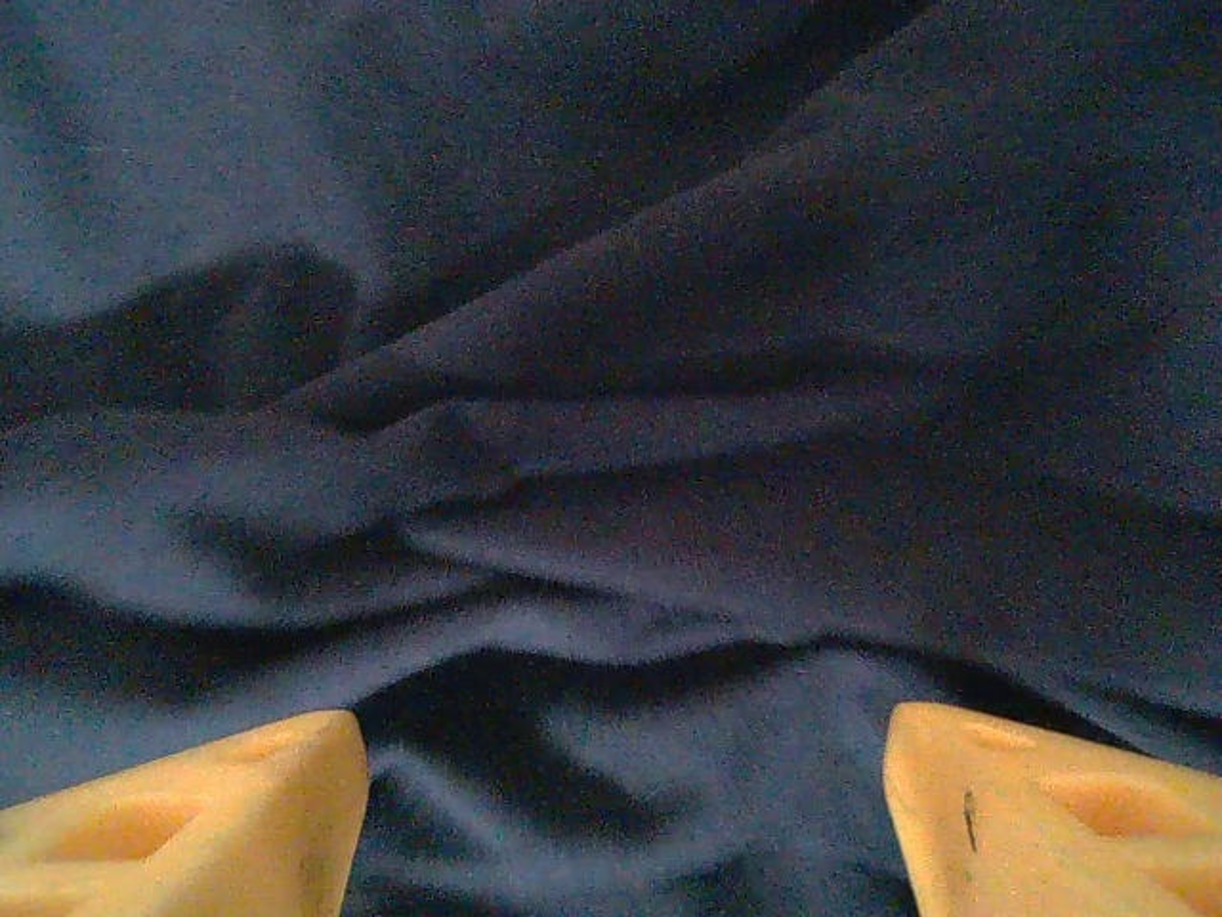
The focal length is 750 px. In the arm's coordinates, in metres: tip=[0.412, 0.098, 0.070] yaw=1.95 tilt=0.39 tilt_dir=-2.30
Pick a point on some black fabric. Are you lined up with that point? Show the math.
Black fabric: pixel (871, 266)
Spot straight below the gripper: (669, 623)
Offset right in the picture ≈ 0.037 m
Offset up in the picture ≈ 0.066 m
Picture right, in the arm's axes = (cos(yaw), sin(yaw)) = (cos(1.95), sin(1.95)) = (-0.370, 0.929)
Picture up, in the arm's axes = (-sin(yaw), cos(yaw)) = (-0.929, -0.370)
Move = offset right · picture right + offset up · picture up = 0.037 · (-0.370, 0.929) + 0.066 · (-0.929, -0.370) = (-0.075, 0.010) m
Goal = tip + move = (0.412, 0.098) + (-0.075, 0.010) = (0.337, 0.108) m
Length of the move = √((-0.075)² + 0.010²) = 0.076 m
Lined up (within 0.02 m)? 0.076 ≥ 0.02, so no
